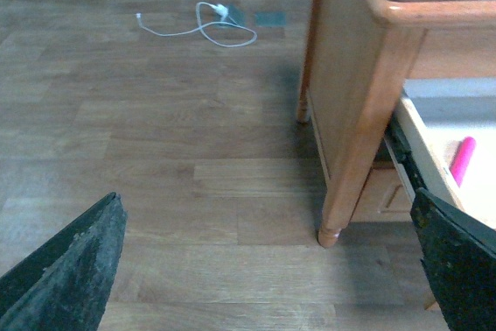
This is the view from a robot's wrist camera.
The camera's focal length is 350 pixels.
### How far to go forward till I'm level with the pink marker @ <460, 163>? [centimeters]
Looks like 28.7cm.

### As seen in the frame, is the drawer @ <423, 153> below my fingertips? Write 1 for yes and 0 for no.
0.

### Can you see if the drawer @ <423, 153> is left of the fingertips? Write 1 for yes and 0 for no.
0

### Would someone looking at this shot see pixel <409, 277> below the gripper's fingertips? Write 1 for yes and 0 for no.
1.

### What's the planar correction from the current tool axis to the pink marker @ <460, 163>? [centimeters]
In the end effector's frame, pointing the fingers straight at the pink marker @ <460, 163> calls for a shift of 28.5cm to the right and 17.9cm down.

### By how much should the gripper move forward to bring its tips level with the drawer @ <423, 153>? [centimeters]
About 23.4cm, forward only.

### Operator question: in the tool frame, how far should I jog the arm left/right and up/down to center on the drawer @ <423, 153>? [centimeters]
To center the drawer @ <423, 153> on the tool axis, the gripper moves 19.8cm to the right and 13.1cm down.

